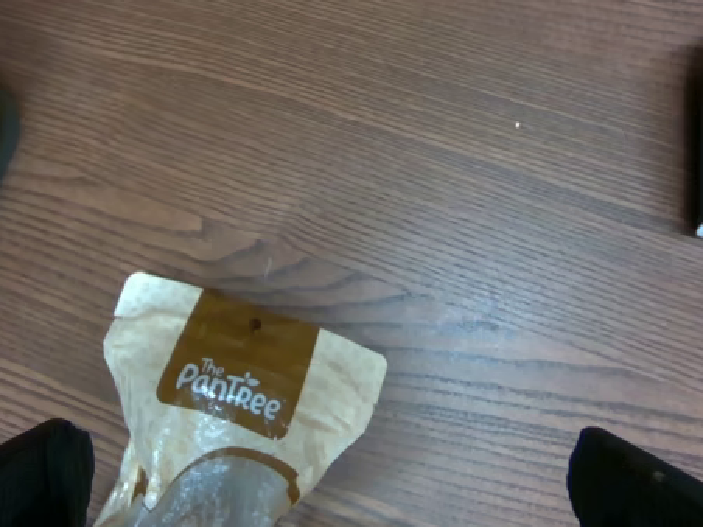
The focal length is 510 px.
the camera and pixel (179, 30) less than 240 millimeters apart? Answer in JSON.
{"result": false}
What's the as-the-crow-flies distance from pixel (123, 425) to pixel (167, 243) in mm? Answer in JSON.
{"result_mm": 111}
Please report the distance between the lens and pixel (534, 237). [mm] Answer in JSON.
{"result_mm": 306}
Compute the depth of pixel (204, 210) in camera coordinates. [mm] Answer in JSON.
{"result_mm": 307}
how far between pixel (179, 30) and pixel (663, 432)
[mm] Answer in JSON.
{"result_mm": 381}
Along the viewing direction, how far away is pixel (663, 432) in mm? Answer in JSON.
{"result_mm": 290}
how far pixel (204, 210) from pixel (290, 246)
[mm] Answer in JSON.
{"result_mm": 58}
